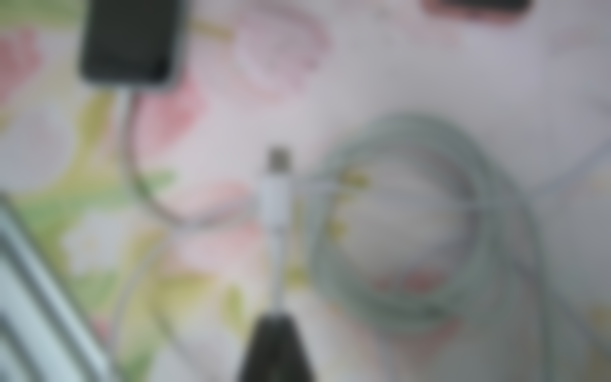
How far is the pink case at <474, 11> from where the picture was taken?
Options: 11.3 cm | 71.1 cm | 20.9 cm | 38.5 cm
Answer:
20.9 cm
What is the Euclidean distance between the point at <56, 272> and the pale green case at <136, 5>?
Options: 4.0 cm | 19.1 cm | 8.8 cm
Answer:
19.1 cm
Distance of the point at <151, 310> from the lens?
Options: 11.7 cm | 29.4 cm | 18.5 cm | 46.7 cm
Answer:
18.5 cm
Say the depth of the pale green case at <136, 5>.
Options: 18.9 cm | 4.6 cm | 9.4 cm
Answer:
18.9 cm
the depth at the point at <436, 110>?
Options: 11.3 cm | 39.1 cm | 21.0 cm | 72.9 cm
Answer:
21.0 cm
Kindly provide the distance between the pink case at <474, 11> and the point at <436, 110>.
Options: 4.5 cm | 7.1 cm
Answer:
7.1 cm
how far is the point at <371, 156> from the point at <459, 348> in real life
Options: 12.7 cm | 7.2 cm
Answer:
12.7 cm
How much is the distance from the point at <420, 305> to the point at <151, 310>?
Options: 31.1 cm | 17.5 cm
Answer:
17.5 cm
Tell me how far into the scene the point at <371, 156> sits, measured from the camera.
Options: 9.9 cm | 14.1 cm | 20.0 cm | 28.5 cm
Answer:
20.0 cm
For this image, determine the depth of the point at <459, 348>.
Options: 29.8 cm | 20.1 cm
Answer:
20.1 cm
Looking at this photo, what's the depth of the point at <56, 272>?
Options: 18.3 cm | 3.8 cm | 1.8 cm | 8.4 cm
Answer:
18.3 cm
